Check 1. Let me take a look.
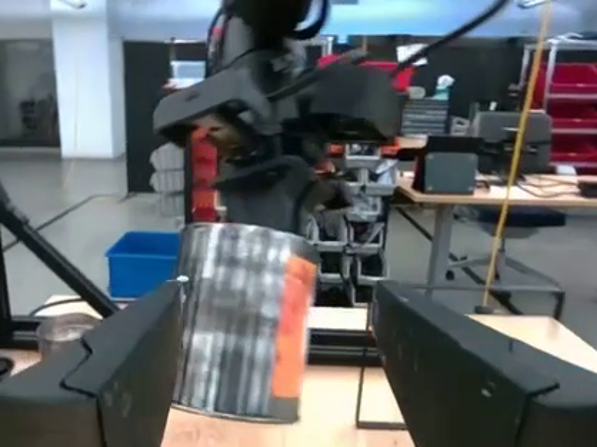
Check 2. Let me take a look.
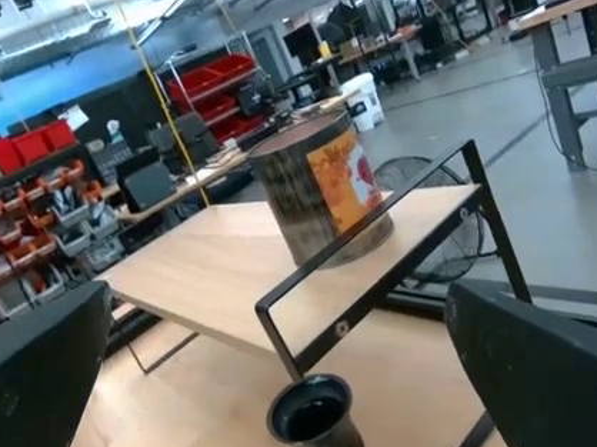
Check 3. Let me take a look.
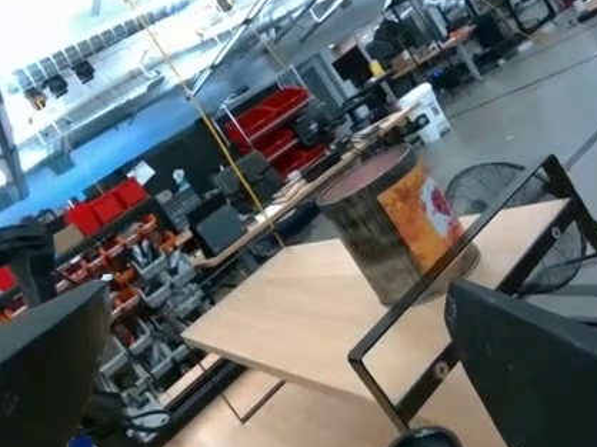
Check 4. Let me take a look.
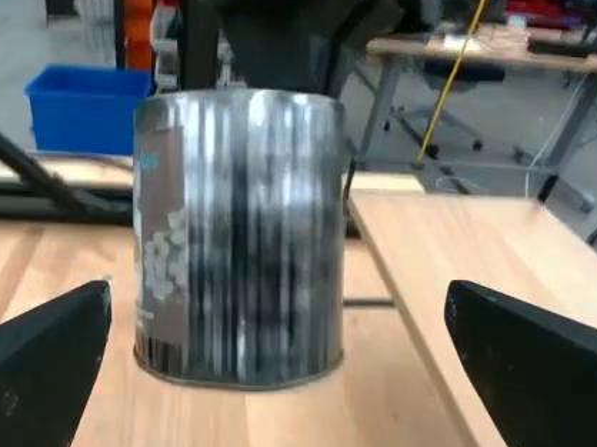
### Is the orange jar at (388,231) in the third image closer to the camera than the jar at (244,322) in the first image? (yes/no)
No

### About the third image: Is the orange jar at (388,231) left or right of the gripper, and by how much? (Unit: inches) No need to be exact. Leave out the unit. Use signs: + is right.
+4

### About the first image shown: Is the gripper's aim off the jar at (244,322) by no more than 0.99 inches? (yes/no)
No

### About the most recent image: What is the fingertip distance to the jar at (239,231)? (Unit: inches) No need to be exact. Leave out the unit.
1

